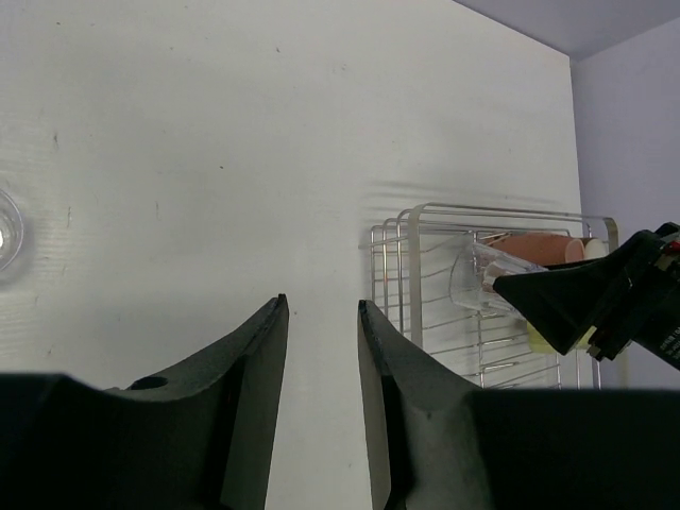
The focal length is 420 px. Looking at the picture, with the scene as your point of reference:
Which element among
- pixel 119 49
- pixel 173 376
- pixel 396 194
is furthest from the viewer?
pixel 396 194

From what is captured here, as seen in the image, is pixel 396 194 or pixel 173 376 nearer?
pixel 173 376

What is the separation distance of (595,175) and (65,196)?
844 mm

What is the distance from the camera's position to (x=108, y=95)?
0.34 meters

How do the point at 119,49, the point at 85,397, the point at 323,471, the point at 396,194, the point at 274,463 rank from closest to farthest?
the point at 85,397, the point at 119,49, the point at 274,463, the point at 323,471, the point at 396,194

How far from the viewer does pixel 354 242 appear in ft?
1.53

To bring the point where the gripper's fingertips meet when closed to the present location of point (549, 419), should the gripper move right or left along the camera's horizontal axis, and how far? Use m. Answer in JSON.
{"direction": "right", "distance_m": 0.022}

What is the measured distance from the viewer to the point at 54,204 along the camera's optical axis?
313 millimetres

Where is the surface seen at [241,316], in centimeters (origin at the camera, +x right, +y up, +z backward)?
(-9.1, -5.5, -39.1)

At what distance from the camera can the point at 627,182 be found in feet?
2.42

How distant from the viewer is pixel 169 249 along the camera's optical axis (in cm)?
35.8

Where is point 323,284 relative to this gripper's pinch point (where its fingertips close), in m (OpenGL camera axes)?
(-0.010, -0.010, -0.293)

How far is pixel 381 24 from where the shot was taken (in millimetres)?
507

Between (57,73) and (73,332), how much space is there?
200 mm

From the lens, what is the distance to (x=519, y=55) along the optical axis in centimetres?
67.1

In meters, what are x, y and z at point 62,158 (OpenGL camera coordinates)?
(-0.213, 0.076, -0.317)

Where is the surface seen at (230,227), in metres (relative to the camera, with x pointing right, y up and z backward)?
(-0.101, 0.028, -0.389)

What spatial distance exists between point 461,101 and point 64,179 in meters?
0.50

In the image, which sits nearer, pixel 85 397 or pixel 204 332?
pixel 85 397

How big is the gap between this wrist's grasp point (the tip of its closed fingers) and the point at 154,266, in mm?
251

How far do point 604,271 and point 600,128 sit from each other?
2.057ft

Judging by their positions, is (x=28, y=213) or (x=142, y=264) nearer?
(x=28, y=213)

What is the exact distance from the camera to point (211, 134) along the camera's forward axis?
384 mm

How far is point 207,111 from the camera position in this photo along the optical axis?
38.2 cm

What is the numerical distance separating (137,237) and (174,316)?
0.07m

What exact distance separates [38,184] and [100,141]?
56 millimetres

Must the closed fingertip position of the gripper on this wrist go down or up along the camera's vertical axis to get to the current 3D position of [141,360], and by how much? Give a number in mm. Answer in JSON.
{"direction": "down", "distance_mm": 67}
